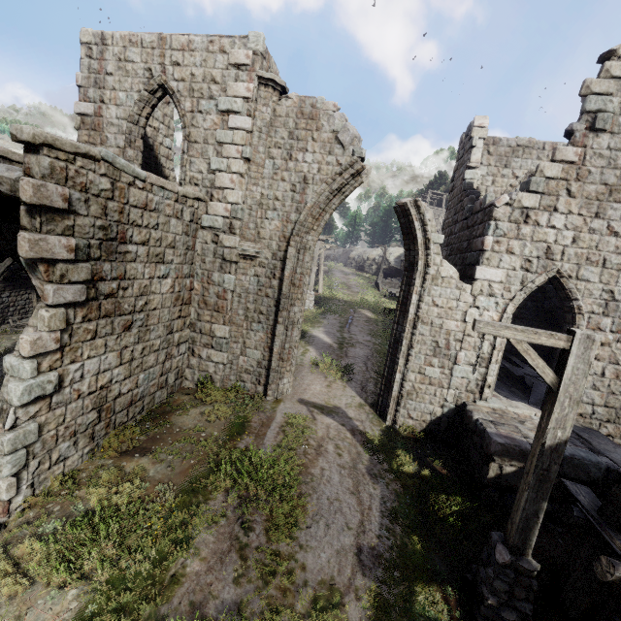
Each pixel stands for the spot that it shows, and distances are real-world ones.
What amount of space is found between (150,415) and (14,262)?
39.1 ft

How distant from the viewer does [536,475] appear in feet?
15.1

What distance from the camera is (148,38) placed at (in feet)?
30.5

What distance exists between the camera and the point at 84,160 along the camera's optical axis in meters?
5.68

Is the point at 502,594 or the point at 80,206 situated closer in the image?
the point at 502,594

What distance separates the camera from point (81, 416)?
665 cm

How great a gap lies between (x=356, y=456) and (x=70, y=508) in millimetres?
6143

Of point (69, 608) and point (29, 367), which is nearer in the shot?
point (69, 608)

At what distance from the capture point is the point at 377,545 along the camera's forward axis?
5.82 m

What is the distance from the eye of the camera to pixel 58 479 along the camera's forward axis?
6203 millimetres

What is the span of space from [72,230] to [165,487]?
5.43 metres

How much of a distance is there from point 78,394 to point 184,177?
21.9 ft

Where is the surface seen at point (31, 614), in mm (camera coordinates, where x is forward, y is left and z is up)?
(4324, 3885, -4236)

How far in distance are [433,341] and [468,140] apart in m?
8.61

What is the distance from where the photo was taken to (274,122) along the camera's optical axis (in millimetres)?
9305

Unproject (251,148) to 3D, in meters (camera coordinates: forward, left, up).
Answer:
(9.27, 1.75, 4.82)

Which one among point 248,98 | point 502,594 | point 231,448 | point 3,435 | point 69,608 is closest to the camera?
point 69,608

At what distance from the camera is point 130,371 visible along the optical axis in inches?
309

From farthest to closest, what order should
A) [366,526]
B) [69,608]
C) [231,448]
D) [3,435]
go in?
1. [231,448]
2. [366,526]
3. [3,435]
4. [69,608]

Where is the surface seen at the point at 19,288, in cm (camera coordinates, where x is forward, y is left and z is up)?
(1576, 1475, 111)

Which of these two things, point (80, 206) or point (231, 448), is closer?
point (80, 206)

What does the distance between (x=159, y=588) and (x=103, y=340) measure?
4.73 metres

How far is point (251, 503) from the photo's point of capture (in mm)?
6324
